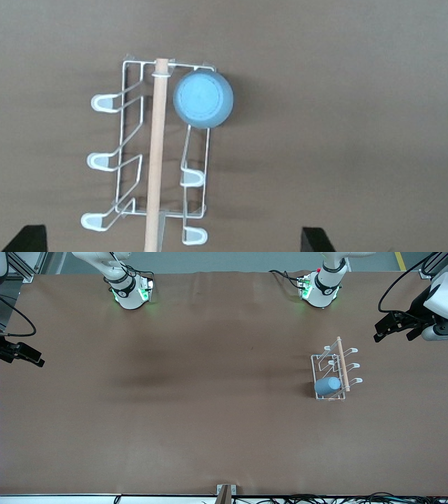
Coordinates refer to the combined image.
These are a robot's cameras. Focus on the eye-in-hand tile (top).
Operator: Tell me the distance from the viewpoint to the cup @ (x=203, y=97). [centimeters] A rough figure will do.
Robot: about 48cm
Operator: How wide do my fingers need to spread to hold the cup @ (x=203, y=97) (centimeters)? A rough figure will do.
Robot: about 7cm
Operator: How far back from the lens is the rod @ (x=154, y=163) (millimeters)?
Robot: about 471mm
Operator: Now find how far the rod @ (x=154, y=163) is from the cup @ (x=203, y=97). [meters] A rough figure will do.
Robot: about 0.09m
